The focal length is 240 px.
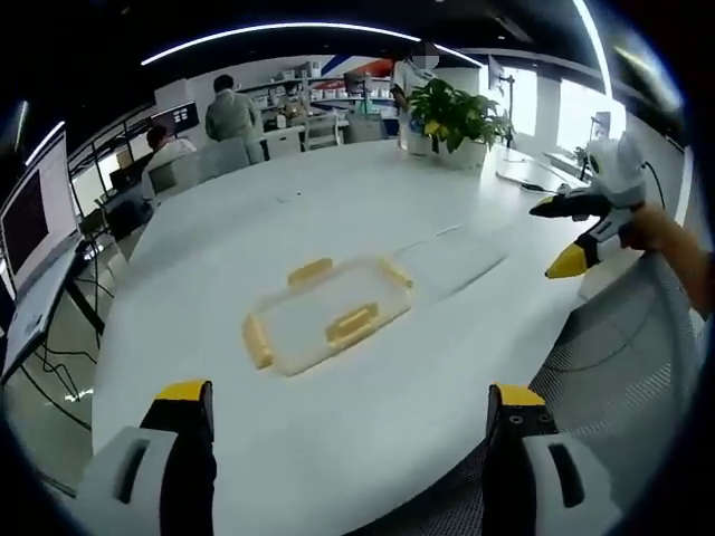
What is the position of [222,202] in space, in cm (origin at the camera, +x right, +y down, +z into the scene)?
(-39.9, -21.7, 60.3)

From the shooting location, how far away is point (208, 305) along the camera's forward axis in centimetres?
28.4

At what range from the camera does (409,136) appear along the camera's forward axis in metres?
0.883

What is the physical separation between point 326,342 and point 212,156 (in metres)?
1.429

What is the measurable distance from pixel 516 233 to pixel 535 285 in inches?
6.09

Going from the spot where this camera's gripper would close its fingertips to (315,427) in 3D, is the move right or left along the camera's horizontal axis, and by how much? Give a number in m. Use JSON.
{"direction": "left", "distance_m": 0.032}

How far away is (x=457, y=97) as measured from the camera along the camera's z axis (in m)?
0.579

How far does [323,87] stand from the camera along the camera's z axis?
2991 millimetres

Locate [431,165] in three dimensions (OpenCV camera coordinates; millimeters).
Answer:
(275, -398, 765)

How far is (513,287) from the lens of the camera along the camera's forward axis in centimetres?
28.1

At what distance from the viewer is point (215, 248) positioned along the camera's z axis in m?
0.399

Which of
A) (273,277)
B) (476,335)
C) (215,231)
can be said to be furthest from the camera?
(215,231)

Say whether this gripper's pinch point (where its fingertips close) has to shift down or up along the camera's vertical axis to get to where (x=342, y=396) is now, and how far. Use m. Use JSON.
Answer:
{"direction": "down", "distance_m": 0.059}

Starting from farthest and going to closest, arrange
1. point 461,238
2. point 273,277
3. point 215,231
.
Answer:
point 215,231 → point 461,238 → point 273,277

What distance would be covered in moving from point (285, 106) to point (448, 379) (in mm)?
4157

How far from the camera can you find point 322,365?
0.218m

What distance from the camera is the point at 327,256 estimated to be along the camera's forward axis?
352 mm

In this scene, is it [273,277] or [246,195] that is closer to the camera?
[273,277]

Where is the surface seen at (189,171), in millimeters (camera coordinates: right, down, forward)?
(-975, -606, 1026)

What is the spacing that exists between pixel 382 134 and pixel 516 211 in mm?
2354

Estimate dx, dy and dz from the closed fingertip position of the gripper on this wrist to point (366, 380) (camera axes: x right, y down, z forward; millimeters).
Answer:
(13, 47, 80)

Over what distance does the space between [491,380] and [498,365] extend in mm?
21

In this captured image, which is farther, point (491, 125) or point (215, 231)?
point (491, 125)

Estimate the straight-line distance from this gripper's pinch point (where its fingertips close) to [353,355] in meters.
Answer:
0.105

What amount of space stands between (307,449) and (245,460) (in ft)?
0.196

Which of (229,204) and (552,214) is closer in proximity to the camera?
(552,214)

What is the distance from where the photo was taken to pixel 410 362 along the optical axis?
8.49 inches
